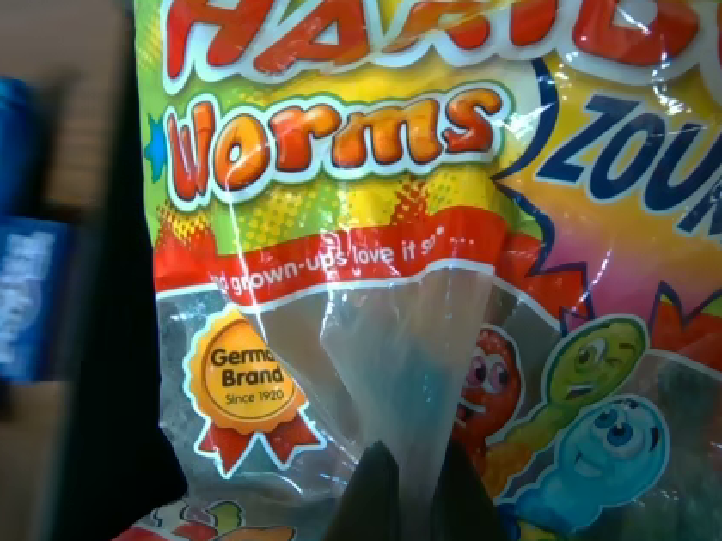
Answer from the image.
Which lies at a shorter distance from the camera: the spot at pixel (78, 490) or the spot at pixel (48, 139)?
spot at pixel (78, 490)
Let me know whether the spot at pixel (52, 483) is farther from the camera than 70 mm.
Yes
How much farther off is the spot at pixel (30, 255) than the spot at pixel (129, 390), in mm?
78
